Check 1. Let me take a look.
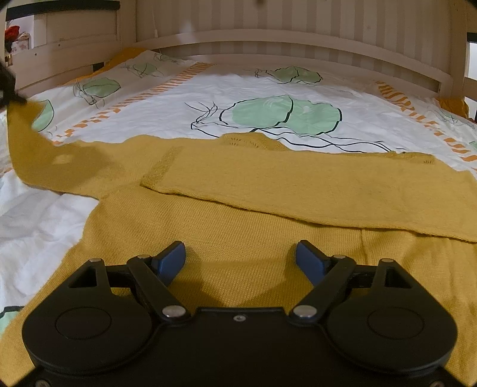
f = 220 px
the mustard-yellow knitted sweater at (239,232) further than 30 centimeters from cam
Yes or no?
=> No.
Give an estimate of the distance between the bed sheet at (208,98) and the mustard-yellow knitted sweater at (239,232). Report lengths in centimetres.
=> 46.0
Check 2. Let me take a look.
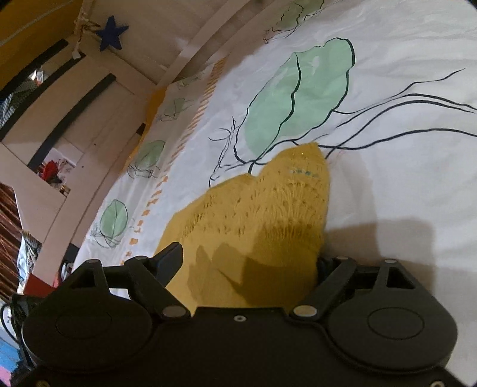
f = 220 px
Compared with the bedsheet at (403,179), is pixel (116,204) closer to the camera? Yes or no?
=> No.
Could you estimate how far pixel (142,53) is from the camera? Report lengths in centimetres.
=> 103.8
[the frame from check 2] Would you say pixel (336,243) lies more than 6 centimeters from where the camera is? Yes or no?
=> Yes.
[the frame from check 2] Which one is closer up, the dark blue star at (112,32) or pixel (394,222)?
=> pixel (394,222)
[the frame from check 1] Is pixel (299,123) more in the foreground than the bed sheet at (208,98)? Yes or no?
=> Yes.
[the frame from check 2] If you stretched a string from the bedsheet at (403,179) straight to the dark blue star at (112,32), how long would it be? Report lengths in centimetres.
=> 150.5
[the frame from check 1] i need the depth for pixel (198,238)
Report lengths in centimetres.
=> 14.0
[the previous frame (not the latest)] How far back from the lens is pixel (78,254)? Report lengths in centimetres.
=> 12.1
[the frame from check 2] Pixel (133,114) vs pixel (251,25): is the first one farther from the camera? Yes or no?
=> Yes.
